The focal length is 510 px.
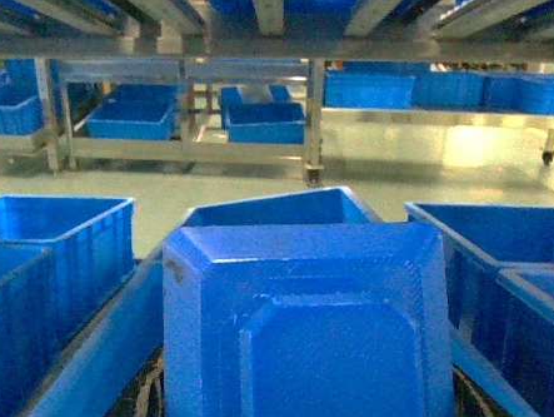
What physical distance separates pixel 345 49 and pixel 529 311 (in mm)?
584

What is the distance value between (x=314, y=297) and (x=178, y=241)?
2.1 cm

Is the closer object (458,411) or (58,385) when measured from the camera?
(458,411)

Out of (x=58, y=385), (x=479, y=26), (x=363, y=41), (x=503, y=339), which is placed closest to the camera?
(x=58, y=385)

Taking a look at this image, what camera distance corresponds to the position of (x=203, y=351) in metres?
0.07

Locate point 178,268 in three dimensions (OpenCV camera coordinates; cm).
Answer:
(-1.4, 0.8, 7.0)

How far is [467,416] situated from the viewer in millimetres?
72

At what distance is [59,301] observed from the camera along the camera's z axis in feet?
2.38

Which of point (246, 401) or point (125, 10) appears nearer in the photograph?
point (246, 401)

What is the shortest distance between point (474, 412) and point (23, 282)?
0.61m

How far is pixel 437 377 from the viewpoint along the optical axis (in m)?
0.07

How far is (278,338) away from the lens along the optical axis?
6.6cm

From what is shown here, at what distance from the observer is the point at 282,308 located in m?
0.07

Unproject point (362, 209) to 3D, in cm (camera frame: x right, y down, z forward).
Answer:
(13.9, 0.3, 84.6)

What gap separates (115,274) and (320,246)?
0.98 metres

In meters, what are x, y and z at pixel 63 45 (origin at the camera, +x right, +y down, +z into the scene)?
(-0.404, -0.306, 0.963)

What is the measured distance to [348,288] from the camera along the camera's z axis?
0.07 meters

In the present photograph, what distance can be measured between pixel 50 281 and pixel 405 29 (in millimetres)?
746

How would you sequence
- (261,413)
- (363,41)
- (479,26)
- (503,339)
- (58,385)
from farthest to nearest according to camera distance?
(363,41)
(479,26)
(503,339)
(58,385)
(261,413)

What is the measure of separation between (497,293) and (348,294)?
0.65m

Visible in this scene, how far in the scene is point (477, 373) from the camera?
1.281 feet

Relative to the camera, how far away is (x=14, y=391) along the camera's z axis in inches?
21.97
